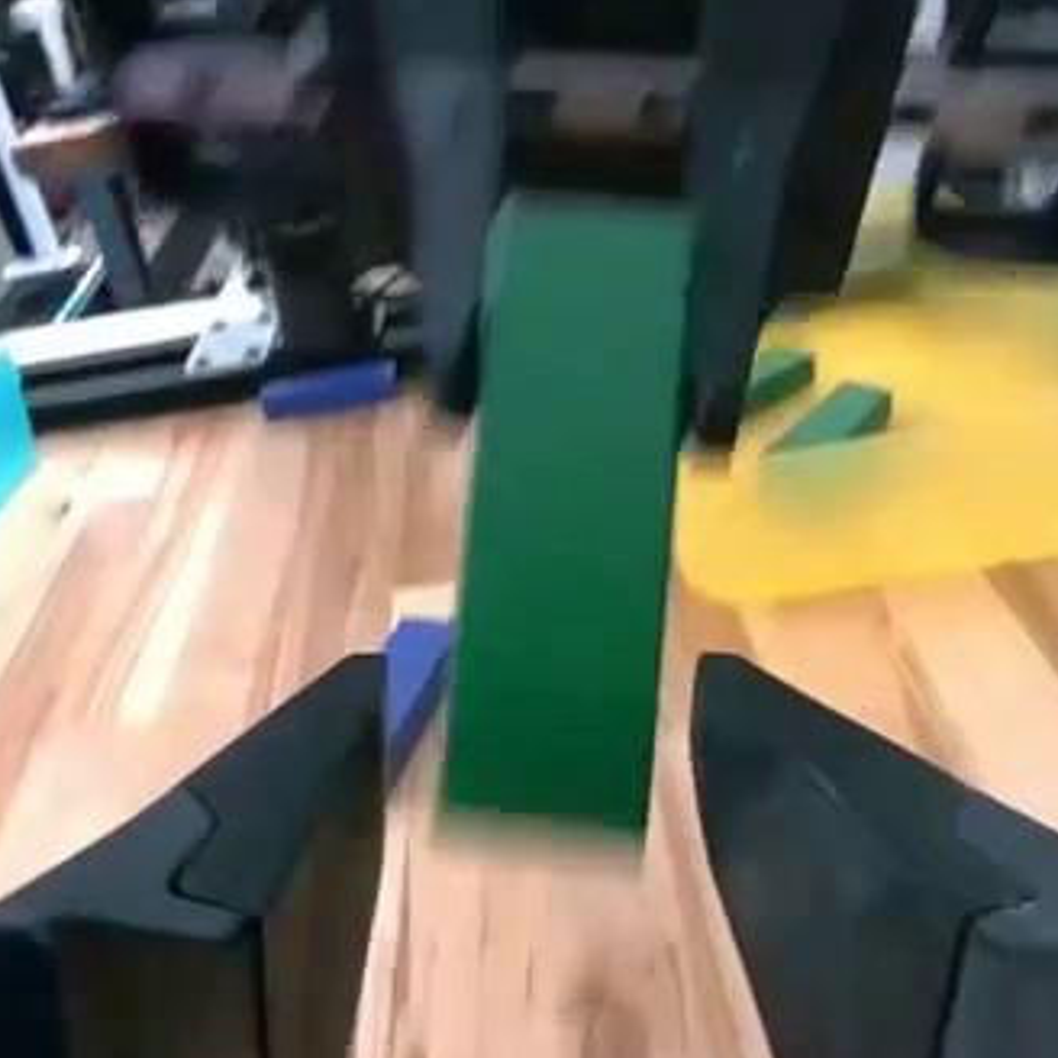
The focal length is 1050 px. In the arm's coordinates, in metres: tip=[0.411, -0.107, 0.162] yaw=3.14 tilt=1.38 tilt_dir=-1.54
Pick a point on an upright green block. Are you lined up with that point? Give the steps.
Upright green block: at (566, 517)
Where the gripper would land, going straight down: (552, 707)
Error right in the picture ≈ 0.004 m
Error up in the picture ≈ 0.014 m
Picture right, in the arm's axes = (cos(yaw), sin(yaw)) = (cos(3.14), sin(3.14)) = (-1.000, 0.002)
Picture up, in the arm's axes = (-sin(yaw), cos(yaw)) = (-0.002, -1.000)
Move = error right × picture right + error up × picture up = 0.004 × (-1.000, 0.002) + 0.014 × (-0.002, -1.000) = (-0.004, -0.014) m
Target = tip + move = (0.411, -0.107) + (-0.004, -0.014) = (0.407, -0.121) m
Length of the move = √((-0.004)² + (-0.014)²) = 0.015 m
Lined up (within 0.02 m)? 0.015 < 0.02, so yes
